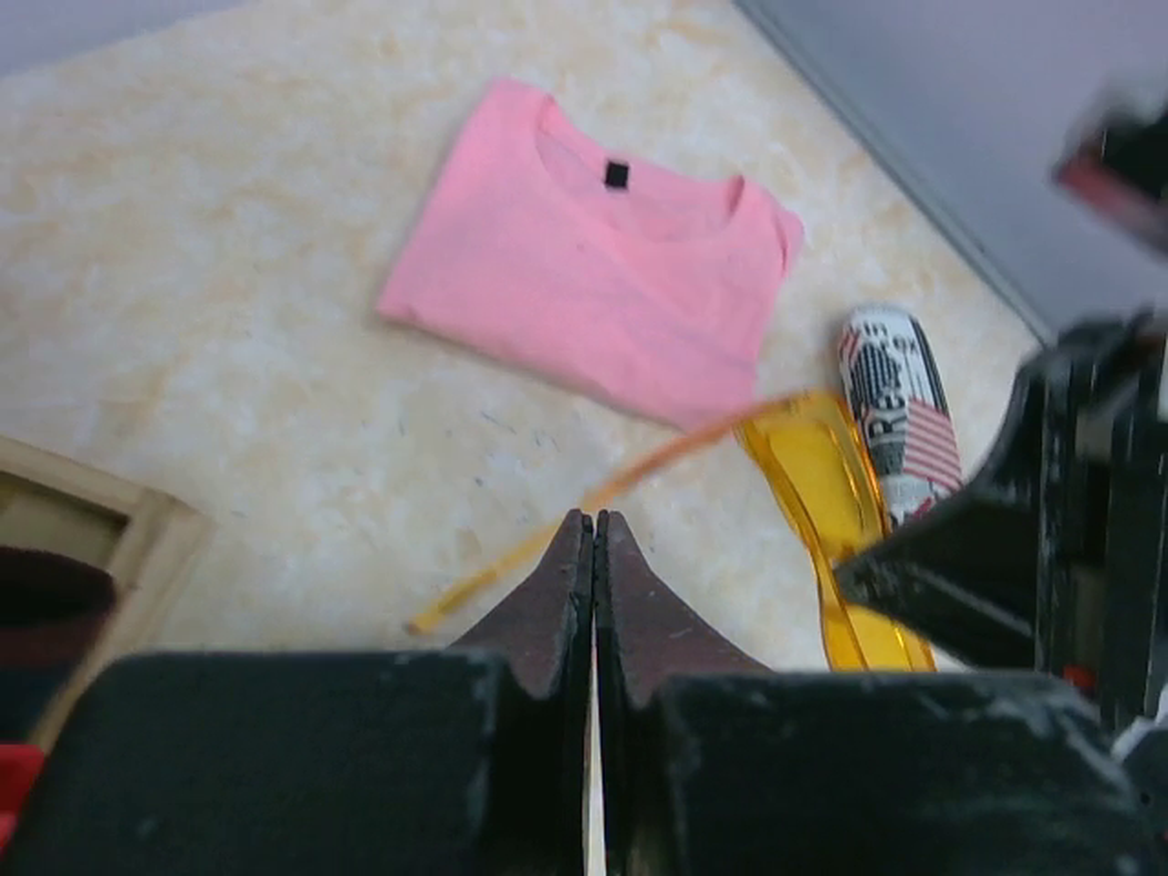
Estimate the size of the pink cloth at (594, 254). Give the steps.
Real size ≈ 23.4 cm
Opposite edges: (433, 192), (768, 321)
Apparent size = sqrt((768 - 433)^2 + (321 - 192)^2) = 359 px
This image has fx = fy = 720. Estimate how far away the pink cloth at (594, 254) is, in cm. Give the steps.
Depth = focal length * real size / apparent size = 720 * 23.4 / 359 = 46.9 cm
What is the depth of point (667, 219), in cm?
47.9
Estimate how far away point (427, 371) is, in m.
0.44
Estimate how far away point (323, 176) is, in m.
0.47
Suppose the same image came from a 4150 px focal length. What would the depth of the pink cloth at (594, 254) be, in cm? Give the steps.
Depth = focal length * real size / apparent size = 4150 * 23.4 / 359 = 270.5 cm
